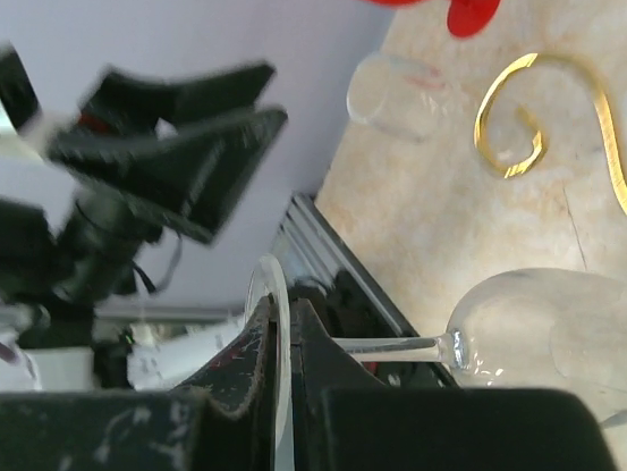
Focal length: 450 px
**How far is the surface at (250,115) from me, looking through this camera? No need to be exact.**
Roughly 0.24m

**Find how much deeper the surface at (246,257) is than the surface at (424,276) in this image. No need to be exact.**
Roughly 0.32m

**Distance of the surface at (27,279) from the lens? No need to be exact.**
Roughly 0.29m

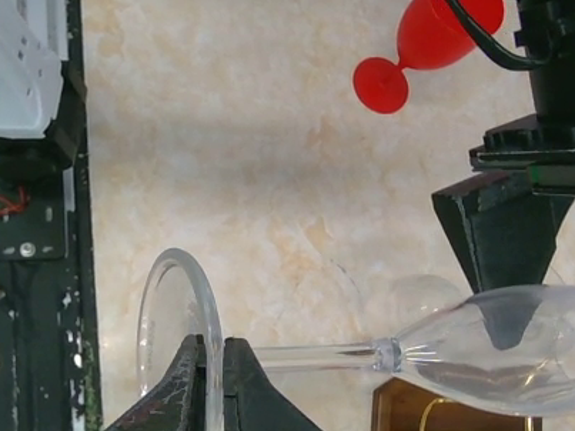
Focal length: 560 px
**How far is the surface at (191,249) from me, looking through this camera? No need to be exact.**
Roughly 0.57m

**Find how much deeper the surface at (293,47) is than the surface at (538,233) in this image. No need to be exact.**
Roughly 0.40m

**Distance of the surface at (258,336) from the lens? No need to be exact.**
Roughly 0.57m

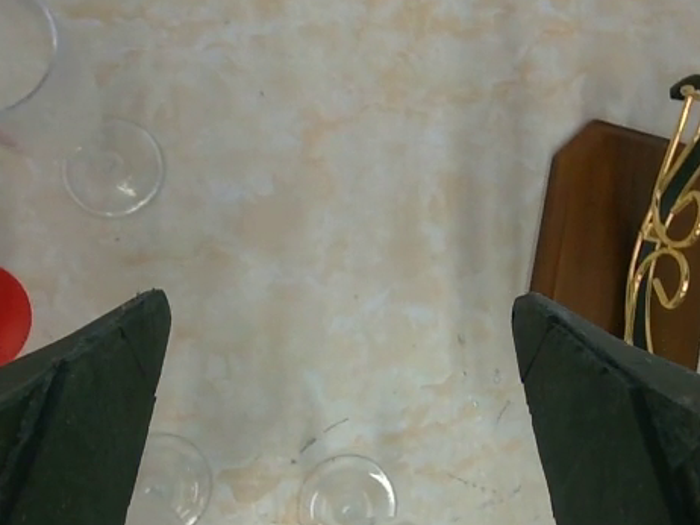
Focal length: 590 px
**How far is the surface at (435,75) from me, looking through this camera? No need to be exact.**
Roughly 0.44m

**Find how much deeper the surface at (215,296) is than the surface at (58,466) in this image. No need to be exact.**
Roughly 0.31m

**Distance of the surface at (50,381) from the lens? No need to be exact.**
Roughly 0.09m

